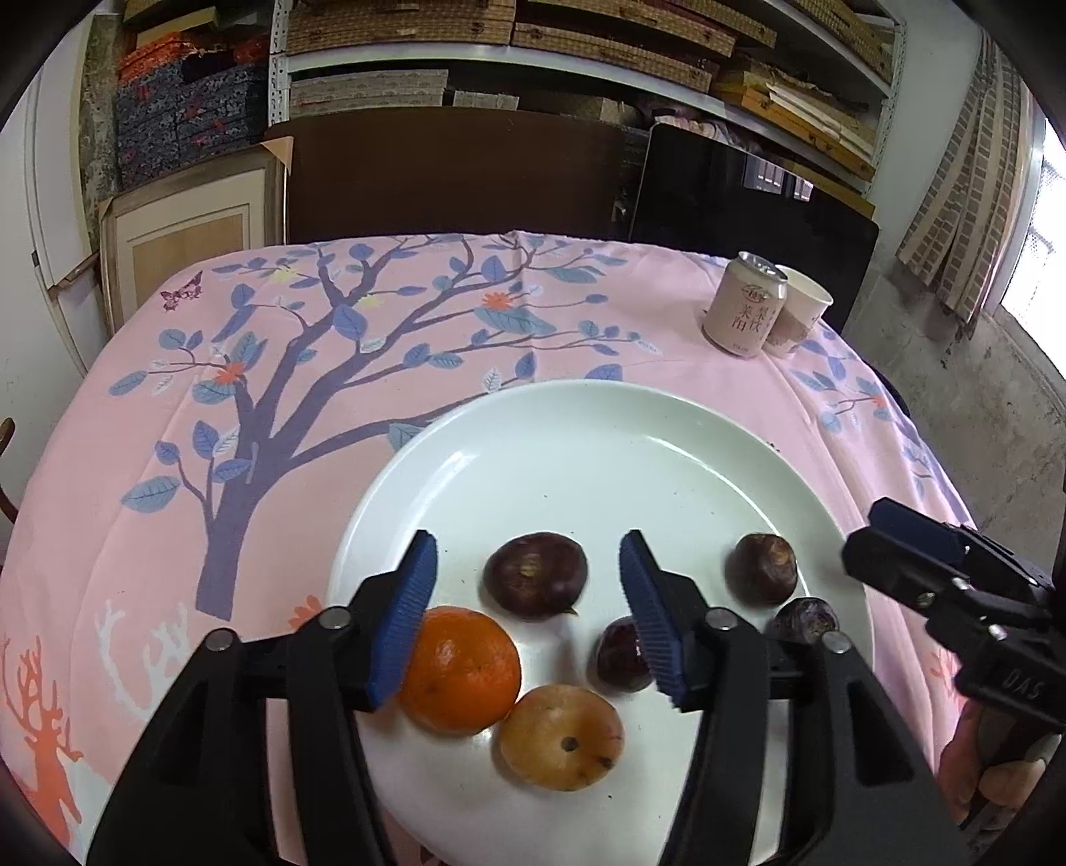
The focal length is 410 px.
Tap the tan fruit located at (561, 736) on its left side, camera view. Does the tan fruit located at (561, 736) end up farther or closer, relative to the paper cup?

closer

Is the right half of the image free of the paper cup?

no

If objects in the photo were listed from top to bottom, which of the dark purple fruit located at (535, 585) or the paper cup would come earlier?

the paper cup

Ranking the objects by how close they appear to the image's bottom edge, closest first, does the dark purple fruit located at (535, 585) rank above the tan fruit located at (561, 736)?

no

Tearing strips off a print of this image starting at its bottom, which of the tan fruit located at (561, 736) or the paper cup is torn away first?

the tan fruit

